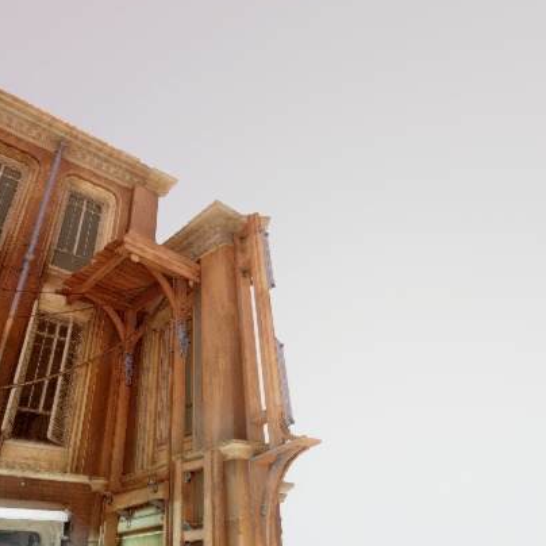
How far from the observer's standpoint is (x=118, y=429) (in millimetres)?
8306

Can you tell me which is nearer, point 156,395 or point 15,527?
point 15,527

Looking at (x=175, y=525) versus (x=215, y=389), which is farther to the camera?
(x=215, y=389)

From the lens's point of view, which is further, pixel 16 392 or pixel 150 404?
pixel 150 404

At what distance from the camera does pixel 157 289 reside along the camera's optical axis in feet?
30.8

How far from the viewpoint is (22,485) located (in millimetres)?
6953

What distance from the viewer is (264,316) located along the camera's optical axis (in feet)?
23.7

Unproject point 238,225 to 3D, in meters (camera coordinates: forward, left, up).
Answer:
(9.05, 0.80, 1.04)

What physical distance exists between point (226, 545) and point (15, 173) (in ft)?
31.3

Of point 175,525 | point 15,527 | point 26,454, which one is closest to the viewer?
point 175,525

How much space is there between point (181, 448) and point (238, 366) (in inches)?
62.3

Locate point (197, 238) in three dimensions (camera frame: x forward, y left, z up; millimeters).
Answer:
(9141, 1683, 764)

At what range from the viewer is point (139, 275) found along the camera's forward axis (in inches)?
354

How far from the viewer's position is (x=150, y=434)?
8.53 meters

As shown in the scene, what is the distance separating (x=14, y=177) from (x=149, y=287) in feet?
15.6

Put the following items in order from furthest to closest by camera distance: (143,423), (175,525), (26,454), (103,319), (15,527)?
(103,319)
(143,423)
(26,454)
(15,527)
(175,525)

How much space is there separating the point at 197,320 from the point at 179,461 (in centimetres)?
276

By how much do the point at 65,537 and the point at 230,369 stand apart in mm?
4004

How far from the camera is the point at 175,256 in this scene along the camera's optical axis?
858 centimetres

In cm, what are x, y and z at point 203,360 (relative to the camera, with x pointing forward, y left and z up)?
(775, 131, -154)

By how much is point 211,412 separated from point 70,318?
404 centimetres

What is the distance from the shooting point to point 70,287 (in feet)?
29.7

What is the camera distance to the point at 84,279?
887 centimetres
